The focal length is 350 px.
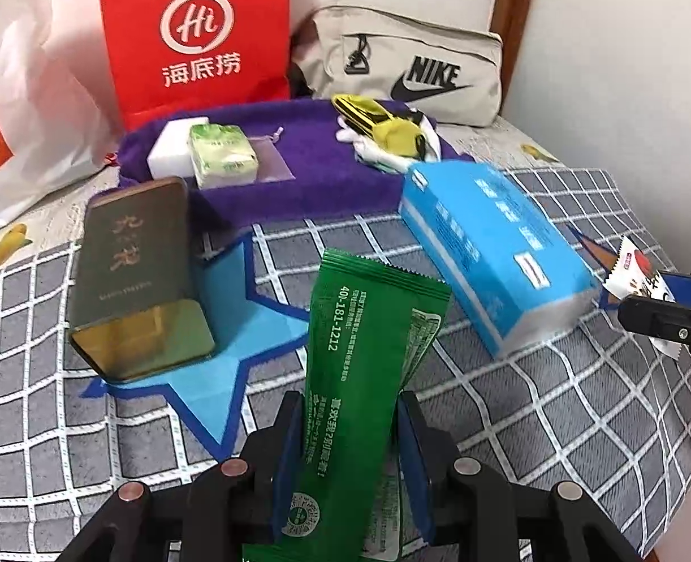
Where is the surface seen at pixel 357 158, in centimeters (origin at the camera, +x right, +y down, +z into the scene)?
(1.3, -13.3, 36.0)

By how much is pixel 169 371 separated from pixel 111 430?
0.177 ft

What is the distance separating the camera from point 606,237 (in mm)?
341

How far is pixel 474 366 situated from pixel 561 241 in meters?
0.11

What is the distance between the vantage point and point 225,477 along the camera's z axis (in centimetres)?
6.9

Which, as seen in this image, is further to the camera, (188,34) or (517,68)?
(517,68)

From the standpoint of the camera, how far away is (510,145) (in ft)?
1.58

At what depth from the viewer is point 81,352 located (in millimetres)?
147

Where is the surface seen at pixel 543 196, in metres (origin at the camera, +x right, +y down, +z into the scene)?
(0.236, -0.107, 0.361)

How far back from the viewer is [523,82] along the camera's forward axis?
0.61 m

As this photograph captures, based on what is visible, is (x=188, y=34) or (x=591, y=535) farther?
(x=188, y=34)

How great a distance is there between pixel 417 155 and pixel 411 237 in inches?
4.37

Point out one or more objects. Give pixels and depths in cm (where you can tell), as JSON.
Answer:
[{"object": "purple towel", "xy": [315, 169]}, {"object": "blue tissue pack", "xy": [496, 254], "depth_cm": 20.1}, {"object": "dark green tin", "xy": [140, 282], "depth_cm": 15.7}, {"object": "red paper bag", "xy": [197, 28]}, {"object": "yellow pouch", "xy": [389, 127], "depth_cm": 31.1}, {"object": "white packet", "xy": [638, 271], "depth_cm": 14.0}]

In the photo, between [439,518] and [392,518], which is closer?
[439,518]

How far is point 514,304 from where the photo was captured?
0.598 feet

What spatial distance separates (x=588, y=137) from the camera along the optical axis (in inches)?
20.37

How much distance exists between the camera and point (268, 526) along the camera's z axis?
0.06 meters

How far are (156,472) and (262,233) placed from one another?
0.19 m
